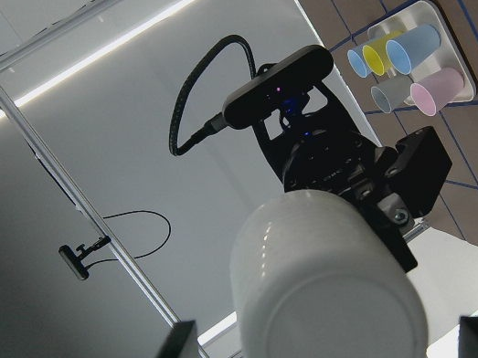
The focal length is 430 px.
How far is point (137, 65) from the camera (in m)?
1.740
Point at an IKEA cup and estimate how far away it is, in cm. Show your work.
Position in the image: (411, 47)
Opposite edges: (406, 32), (421, 62)
Apparent span = √((421 − 406)² + (62 − 32)²) = 34 px
Actual span ≈ 6.4 cm
Depth = focal length × actual span / apparent span = 430 × 6.4 / 34 = 80.9 cm
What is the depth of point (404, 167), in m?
0.228
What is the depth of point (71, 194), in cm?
126.1
